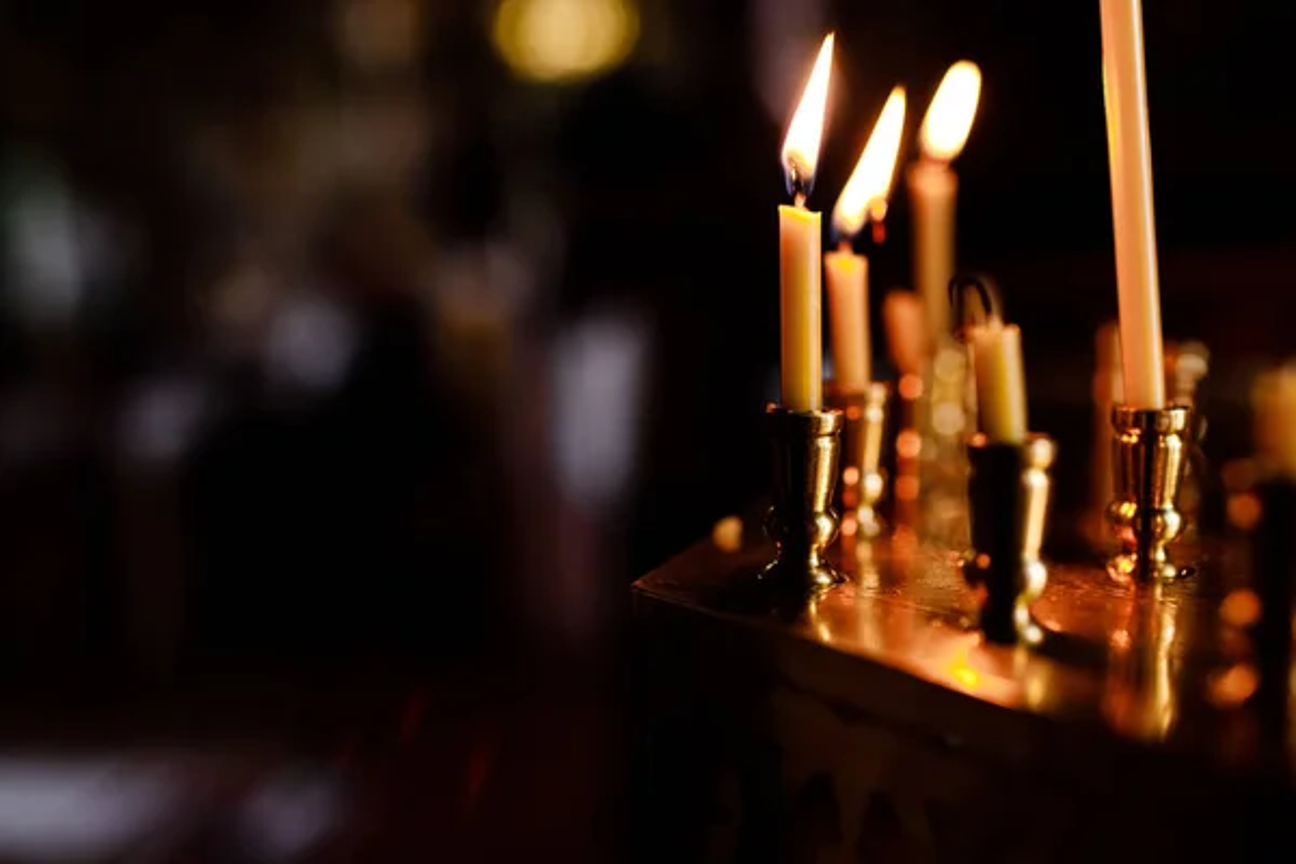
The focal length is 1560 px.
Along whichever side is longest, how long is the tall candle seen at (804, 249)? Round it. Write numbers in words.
Seven centimetres.
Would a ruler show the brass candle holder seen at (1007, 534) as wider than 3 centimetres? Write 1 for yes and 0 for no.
0
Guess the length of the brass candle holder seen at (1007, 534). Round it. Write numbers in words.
Three centimetres.
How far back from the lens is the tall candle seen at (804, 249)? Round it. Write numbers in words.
Thirty centimetres.
